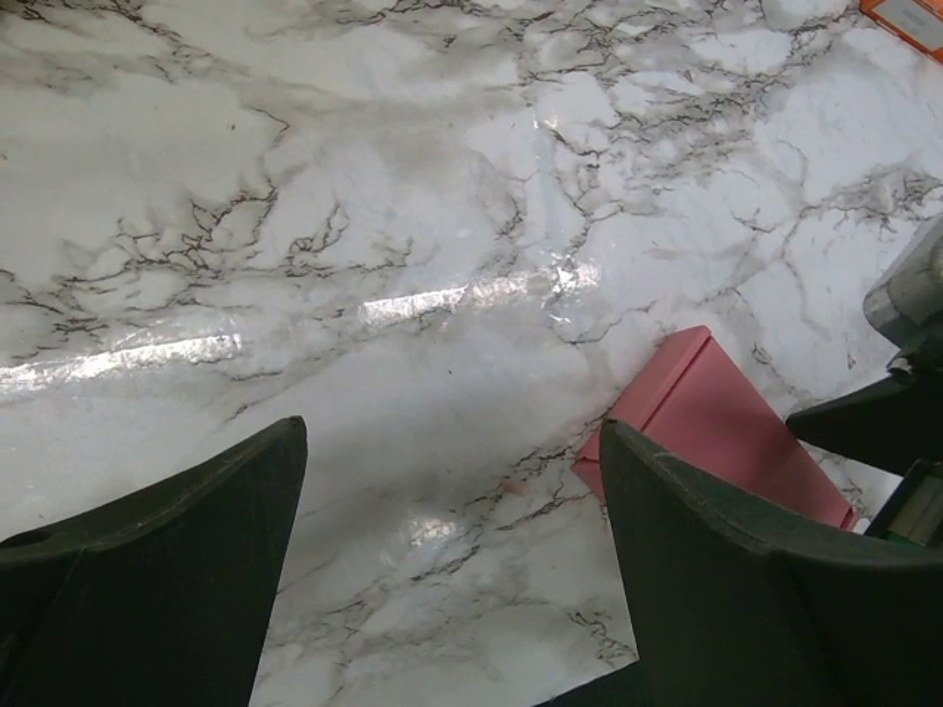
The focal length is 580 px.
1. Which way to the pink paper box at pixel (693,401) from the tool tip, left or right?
The answer is right.
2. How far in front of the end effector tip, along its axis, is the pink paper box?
Close to 65mm.
